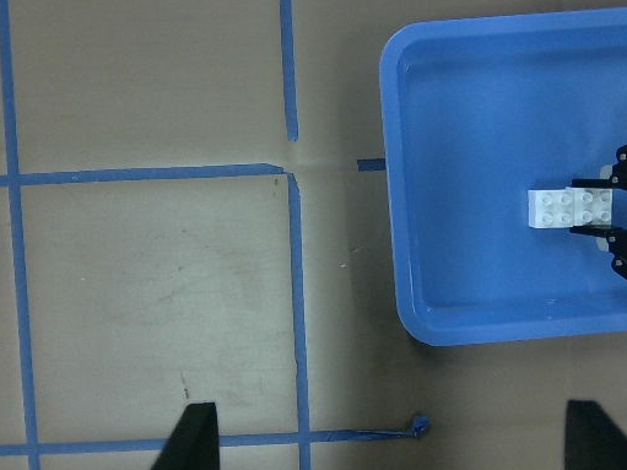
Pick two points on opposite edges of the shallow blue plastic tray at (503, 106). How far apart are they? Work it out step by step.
Real span ≈ 26.6 cm
Edge pixels: (557, 14), (581, 333)
Span in pixels = √((581 - 557)² + (333 - 14)²) = 320 px
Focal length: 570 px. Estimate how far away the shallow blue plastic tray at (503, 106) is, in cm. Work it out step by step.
Distance = focal length × real span / span in pixels = 570 × 26.6 / 320 = 47.4 cm
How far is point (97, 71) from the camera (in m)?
0.49
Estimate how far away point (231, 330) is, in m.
0.50
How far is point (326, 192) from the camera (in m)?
0.50
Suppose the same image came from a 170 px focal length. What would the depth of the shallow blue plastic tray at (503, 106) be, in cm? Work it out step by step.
Distance = focal length × real span / span in pixels = 170 × 26.6 / 320 = 14.1 cm
